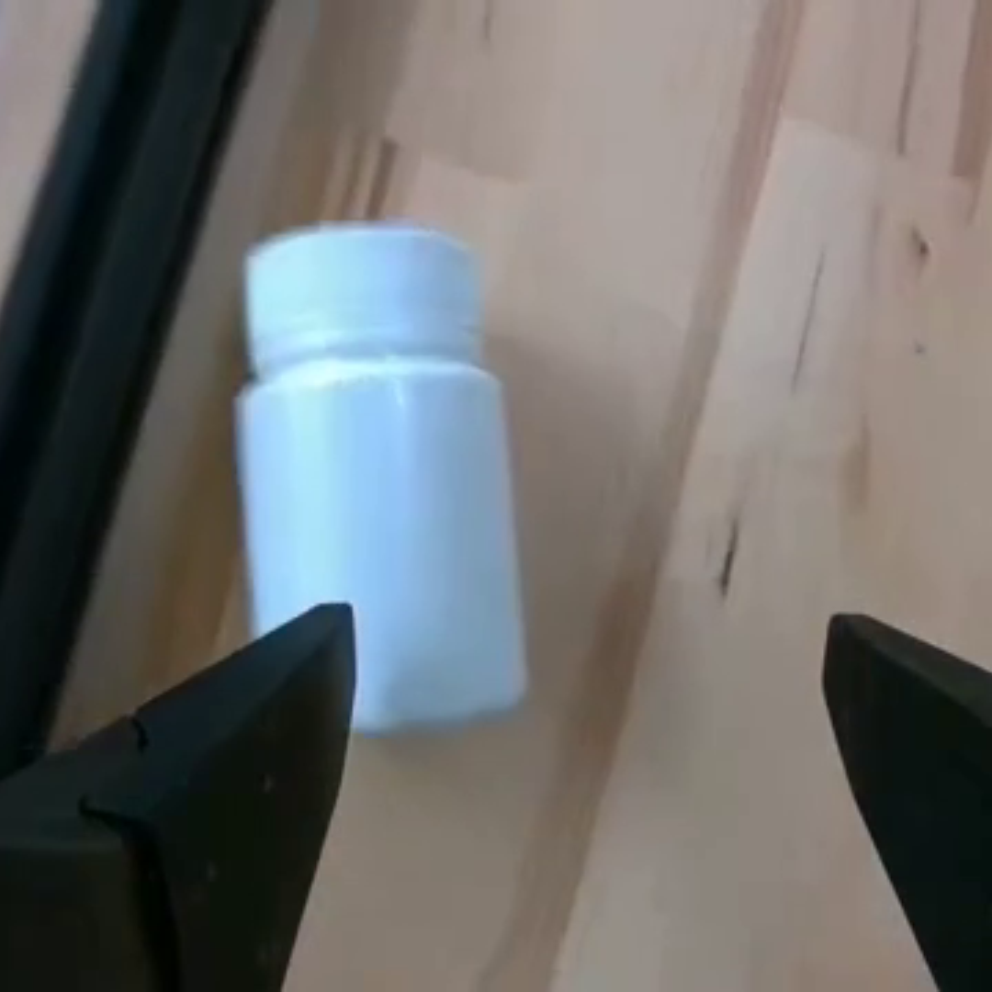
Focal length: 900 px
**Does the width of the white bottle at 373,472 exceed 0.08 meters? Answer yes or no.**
No

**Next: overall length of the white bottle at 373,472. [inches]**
Roughly 2.9 inches at its longest.

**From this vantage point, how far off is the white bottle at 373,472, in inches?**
It's roughly 4.9 inches from the lens.

